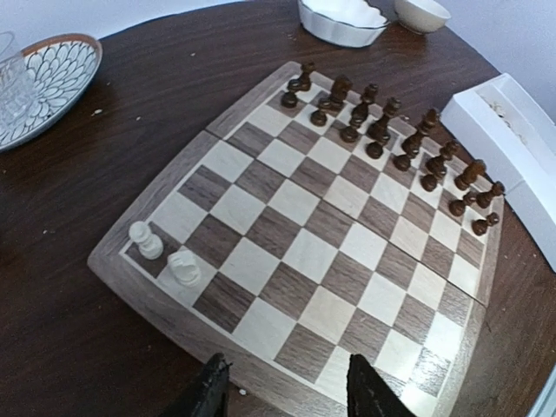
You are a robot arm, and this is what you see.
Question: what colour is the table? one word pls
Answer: Brown

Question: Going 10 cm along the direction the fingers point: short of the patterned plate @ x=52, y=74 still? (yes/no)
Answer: yes

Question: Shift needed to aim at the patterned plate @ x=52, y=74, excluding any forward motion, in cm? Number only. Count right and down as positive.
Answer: [-30.8, -14.7]

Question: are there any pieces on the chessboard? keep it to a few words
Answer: Yes, there are some.

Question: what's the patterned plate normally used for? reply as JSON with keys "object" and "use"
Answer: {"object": "patterned plate", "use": "serving or holding food"}

